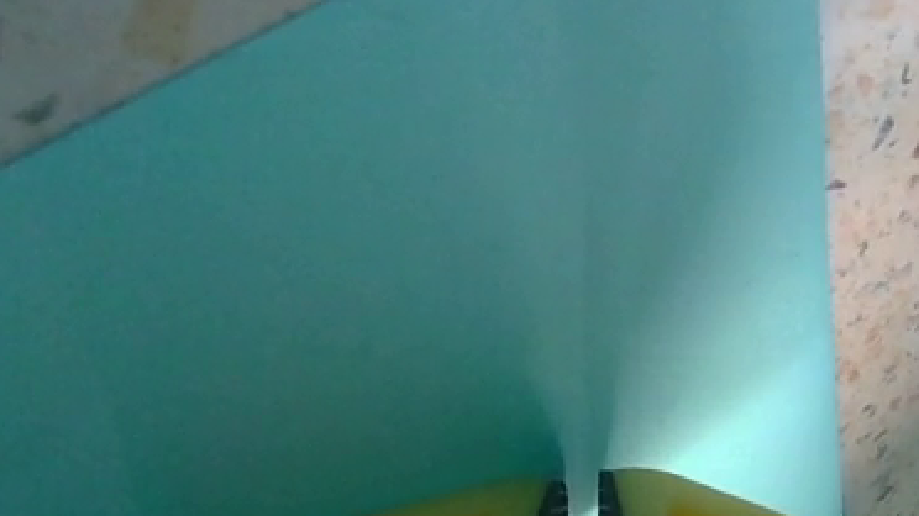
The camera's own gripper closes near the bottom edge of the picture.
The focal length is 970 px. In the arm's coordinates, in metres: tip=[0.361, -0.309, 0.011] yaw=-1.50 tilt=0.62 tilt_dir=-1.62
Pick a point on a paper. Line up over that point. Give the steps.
Paper: at (478, 225)
Going straight down, the gripper lands at: (571, 509)
Offset right in the picture ≈ -0.009 m
Offset up in the picture ≈ 0.038 m
Picture right, in the arm's axes = (cos(yaw), sin(yaw)) = (cos(-1.50), sin(-1.50)) = (0.071, -0.997)
Picture up, in the arm's axes = (-sin(yaw), cos(yaw)) = (0.997, 0.071)
Move = offset right * picture right + offset up * picture up = -0.009 * (0.071, -0.997) + 0.038 * (0.997, 0.071) = (0.037, 0.012) m
Target = tip + move = (0.361, -0.309) + (0.037, 0.012) = (0.398, -0.297) m
Distance to move = sqrt(0.037^2 + 0.012^2) = 0.039 m
Lined up to begin with (within 0.02 m)? 0.039 >= 0.02, so no
